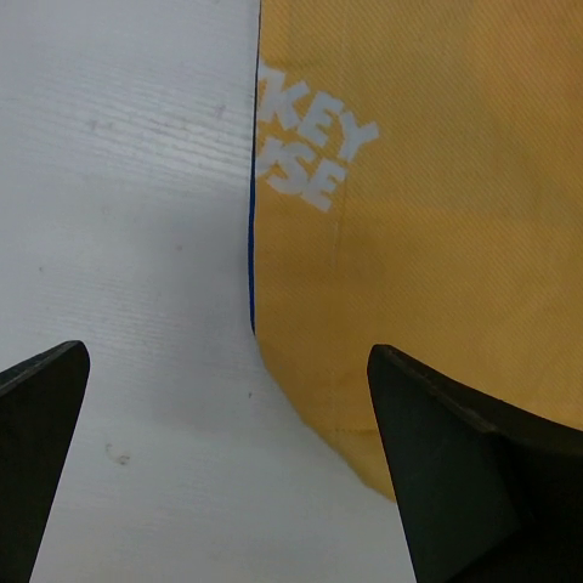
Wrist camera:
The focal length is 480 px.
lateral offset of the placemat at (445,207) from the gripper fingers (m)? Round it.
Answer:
0.11 m right
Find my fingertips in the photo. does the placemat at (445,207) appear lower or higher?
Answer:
higher
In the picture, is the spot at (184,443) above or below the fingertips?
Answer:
below
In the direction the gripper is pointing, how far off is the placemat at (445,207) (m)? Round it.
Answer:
0.12 m
